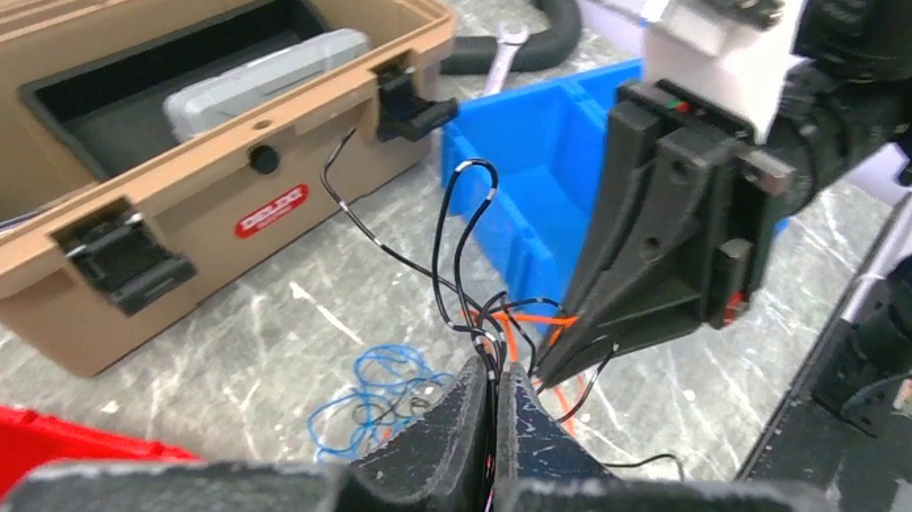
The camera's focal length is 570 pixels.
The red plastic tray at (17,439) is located 428 millimetres from the end effector's fingertips.
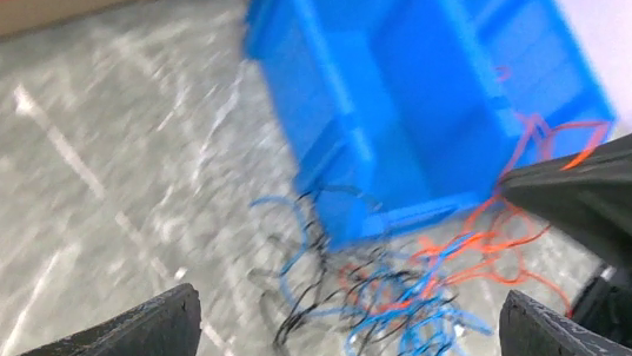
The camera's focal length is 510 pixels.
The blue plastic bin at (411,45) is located 384 millimetres from the end effector's fingertips.
